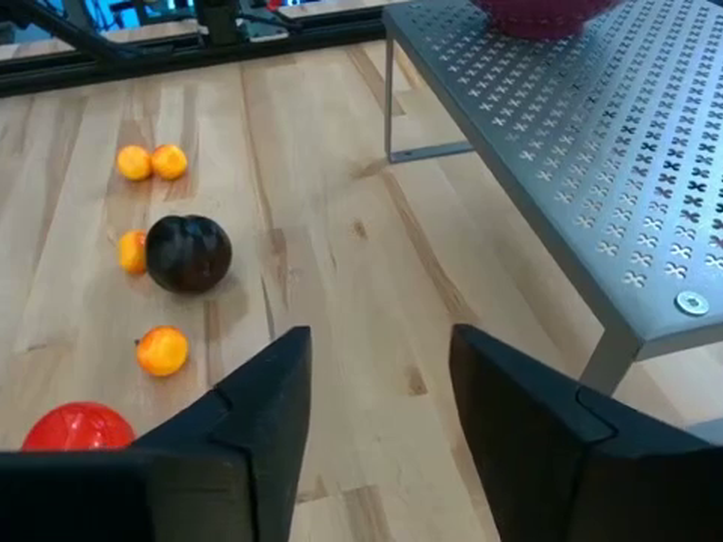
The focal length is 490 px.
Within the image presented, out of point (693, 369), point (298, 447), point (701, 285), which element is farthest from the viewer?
point (693, 369)

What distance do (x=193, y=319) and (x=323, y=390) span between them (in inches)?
4.39

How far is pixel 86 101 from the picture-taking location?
0.59 m

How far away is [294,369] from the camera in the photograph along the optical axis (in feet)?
0.27

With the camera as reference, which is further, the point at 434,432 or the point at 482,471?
the point at 434,432

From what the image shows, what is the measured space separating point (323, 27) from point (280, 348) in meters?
0.68

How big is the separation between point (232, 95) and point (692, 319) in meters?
0.55

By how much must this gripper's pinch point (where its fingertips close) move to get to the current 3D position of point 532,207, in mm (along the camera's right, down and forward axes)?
(66, -45, 99)

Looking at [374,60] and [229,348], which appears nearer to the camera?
[229,348]

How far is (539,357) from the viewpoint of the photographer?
314mm

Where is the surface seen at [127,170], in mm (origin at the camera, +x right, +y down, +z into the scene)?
(-221, -95, 450)

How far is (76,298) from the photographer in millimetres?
360

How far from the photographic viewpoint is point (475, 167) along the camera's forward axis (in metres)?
0.46

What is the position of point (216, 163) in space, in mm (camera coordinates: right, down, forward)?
(-145, -107, 480)

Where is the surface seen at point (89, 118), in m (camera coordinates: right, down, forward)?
(-0.321, -0.180, 0.559)

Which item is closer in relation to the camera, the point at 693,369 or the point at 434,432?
the point at 434,432

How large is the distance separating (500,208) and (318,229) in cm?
15.5

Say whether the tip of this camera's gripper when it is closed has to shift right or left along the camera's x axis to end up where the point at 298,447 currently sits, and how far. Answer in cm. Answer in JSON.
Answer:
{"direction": "left", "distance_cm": 1.8}

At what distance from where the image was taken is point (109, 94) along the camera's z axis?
1.974 ft

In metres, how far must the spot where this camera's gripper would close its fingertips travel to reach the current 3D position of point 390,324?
0.23

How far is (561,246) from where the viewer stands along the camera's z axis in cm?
19.3

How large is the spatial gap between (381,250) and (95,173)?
1.011ft

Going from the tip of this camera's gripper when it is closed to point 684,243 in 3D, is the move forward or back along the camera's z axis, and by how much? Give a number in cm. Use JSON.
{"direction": "forward", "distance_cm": 7.7}

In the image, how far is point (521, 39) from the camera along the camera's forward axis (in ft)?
1.07

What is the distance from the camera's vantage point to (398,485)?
0.26 m

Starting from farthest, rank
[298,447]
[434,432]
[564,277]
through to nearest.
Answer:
1. [564,277]
2. [434,432]
3. [298,447]

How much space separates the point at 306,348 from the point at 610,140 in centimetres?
21.0
